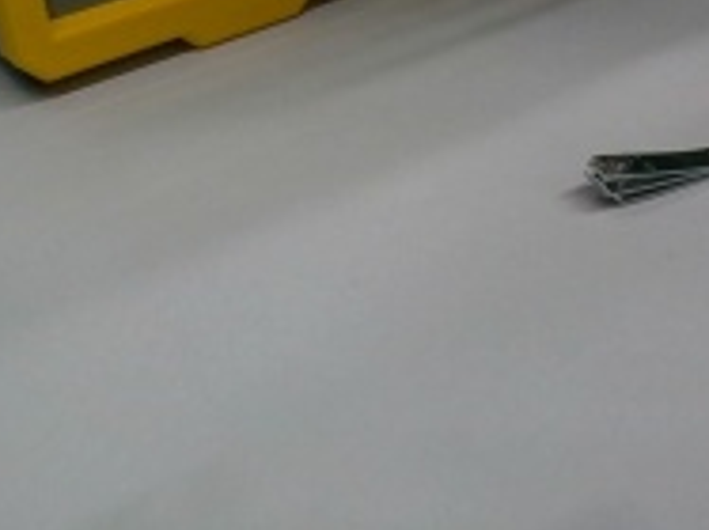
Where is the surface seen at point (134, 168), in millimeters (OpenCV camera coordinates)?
(-75, -33, 275)

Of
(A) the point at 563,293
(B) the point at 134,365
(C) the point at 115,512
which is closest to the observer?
(C) the point at 115,512

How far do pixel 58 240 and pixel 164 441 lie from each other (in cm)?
8.9

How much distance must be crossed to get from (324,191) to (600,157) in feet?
0.275

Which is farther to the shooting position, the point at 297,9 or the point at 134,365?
the point at 297,9

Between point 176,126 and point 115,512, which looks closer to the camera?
point 115,512

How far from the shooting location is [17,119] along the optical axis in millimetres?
303

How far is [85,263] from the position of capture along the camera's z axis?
0.778 feet

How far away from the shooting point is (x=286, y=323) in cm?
21.8

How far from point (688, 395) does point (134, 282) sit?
0.479ft

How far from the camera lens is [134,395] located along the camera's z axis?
0.197 metres

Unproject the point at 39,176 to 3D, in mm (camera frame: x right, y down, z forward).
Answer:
(-107, -30, 273)

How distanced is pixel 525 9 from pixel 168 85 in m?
0.158

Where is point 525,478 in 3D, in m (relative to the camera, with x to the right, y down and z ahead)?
(0.037, 0.047, 0.182)

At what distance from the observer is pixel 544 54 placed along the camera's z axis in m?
0.338

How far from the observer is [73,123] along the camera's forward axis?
0.299m

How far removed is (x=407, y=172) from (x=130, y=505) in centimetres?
14.6

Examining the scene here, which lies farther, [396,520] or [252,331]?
[252,331]

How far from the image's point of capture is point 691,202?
0.262 metres

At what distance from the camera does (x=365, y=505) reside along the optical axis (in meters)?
0.175

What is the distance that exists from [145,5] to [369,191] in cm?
12.9

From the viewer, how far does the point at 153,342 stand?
0.694ft

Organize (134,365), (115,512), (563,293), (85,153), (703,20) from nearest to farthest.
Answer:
(115,512)
(134,365)
(563,293)
(85,153)
(703,20)
